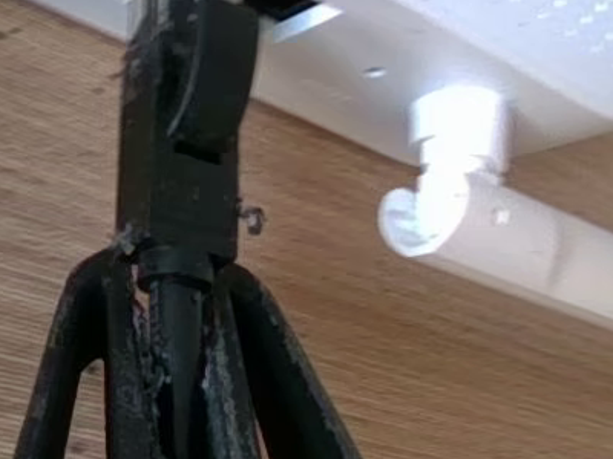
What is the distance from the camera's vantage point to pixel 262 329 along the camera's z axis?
10.5cm

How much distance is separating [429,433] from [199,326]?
0.283 ft

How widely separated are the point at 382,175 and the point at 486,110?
0.030 meters

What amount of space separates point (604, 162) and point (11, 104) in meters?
0.150

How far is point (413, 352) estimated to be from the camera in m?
0.180

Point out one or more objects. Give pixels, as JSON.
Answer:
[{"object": "ethernet cable", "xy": [180, 146]}]

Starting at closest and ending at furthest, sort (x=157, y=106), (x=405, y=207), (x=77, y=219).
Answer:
(x=157, y=106), (x=77, y=219), (x=405, y=207)

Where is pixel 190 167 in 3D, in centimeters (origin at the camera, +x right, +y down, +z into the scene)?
(-1.3, -0.7, 11.3)

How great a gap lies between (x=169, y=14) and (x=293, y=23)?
0.088 feet

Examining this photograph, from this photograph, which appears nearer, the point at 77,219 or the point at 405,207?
the point at 77,219

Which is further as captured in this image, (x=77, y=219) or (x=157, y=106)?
(x=77, y=219)

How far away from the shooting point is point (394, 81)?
15.5cm

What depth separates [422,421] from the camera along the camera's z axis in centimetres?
17.9

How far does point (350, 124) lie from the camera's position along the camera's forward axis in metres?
0.168

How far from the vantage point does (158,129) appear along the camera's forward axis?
113 millimetres

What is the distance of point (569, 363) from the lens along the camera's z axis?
8.45 inches

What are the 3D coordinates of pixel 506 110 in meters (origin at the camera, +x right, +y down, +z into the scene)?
(0.028, -0.017, 0.161)

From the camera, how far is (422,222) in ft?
0.504
